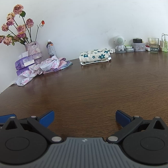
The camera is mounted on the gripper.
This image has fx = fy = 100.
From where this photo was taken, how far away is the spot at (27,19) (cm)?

49.6

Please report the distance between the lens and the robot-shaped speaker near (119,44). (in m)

0.640

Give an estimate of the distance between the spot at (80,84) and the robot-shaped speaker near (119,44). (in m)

0.530

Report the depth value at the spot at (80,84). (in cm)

30.5

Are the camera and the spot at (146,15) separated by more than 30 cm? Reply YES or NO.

YES

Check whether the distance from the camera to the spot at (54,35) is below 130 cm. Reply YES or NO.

YES

